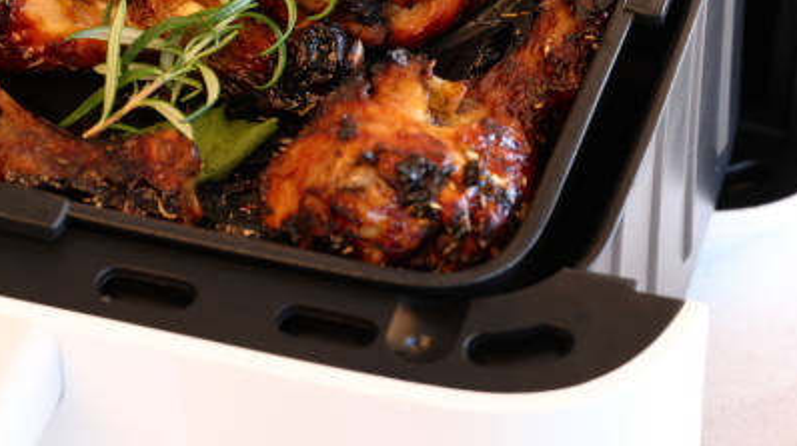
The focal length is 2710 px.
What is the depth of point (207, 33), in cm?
68.8
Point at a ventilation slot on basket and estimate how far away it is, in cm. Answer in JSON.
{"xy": [519, 345], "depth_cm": 62.4}
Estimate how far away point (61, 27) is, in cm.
71.3
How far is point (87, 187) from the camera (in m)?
0.67
